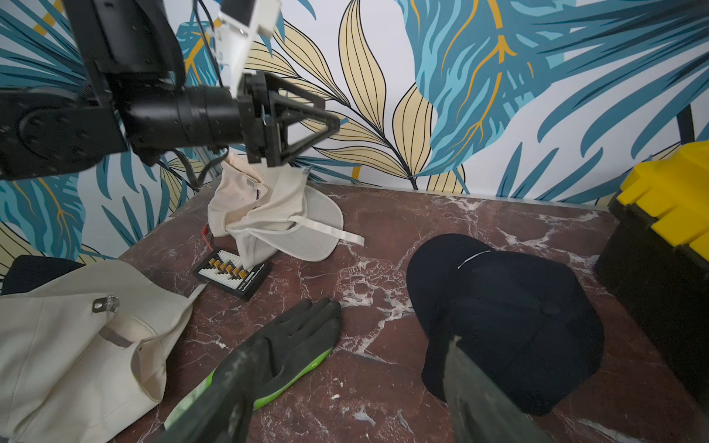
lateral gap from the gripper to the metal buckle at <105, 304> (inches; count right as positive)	-13.0
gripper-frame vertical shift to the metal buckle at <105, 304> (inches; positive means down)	6.3
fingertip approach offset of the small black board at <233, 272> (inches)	12.1
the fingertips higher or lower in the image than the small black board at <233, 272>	lower
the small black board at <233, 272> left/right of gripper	left
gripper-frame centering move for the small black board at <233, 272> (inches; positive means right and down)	[-8.5, 8.0]
